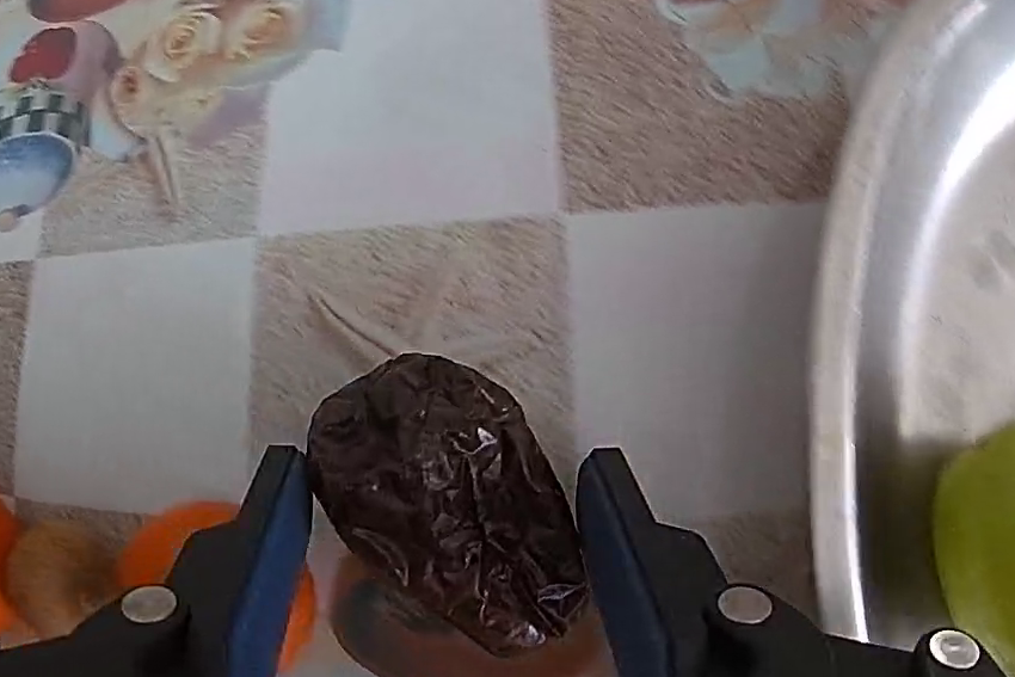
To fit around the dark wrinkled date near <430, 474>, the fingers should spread three centimetres.
